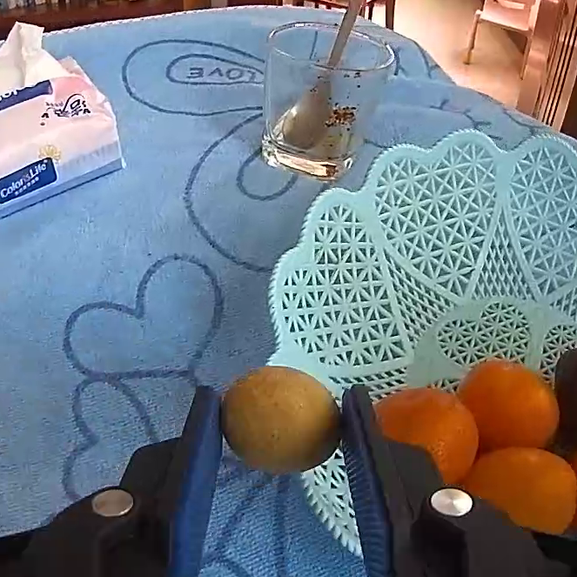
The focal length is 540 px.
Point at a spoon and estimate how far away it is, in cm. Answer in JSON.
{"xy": [326, 100], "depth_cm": 27.4}
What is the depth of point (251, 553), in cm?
16.4
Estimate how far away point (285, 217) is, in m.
0.278
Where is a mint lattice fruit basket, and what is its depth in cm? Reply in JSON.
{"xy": [505, 231], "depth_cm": 24.2}
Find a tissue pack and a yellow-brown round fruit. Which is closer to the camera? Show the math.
Tissue pack: at (9, 144), depth ≈ 25.8 cm
Yellow-brown round fruit: at (280, 418), depth ≈ 11.1 cm
Compare the depths: 11.1 < 25.8
Answer: yellow-brown round fruit
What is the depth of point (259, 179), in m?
0.302
